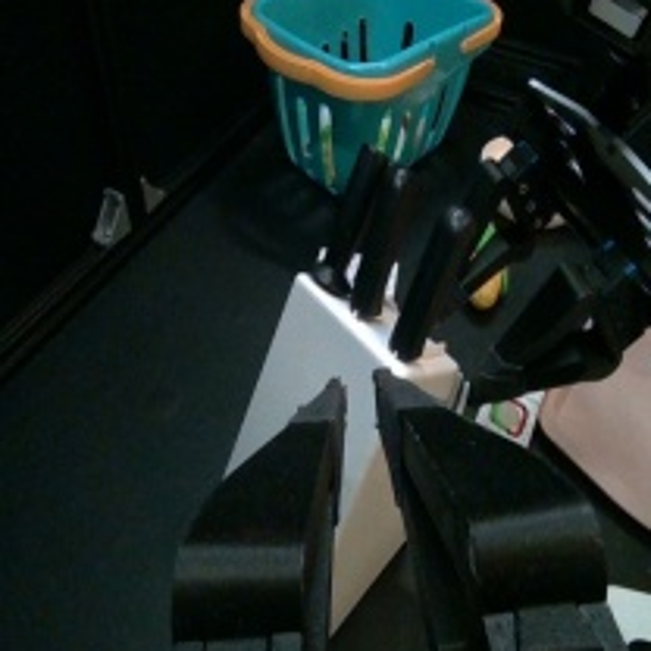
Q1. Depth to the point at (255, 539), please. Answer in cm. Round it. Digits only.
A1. 7

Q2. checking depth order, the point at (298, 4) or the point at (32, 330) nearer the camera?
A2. point at (32, 330)

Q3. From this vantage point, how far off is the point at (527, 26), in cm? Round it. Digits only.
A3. 74

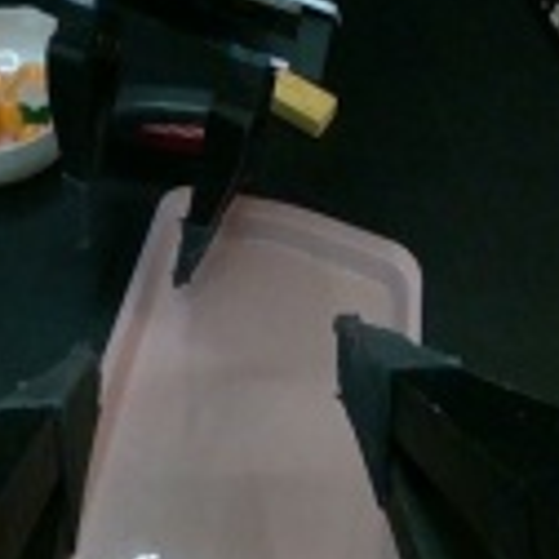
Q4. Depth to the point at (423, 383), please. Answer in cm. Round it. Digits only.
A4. 11

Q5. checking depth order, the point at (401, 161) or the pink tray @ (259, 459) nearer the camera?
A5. pink tray @ (259, 459)

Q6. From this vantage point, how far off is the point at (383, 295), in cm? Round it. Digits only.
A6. 38

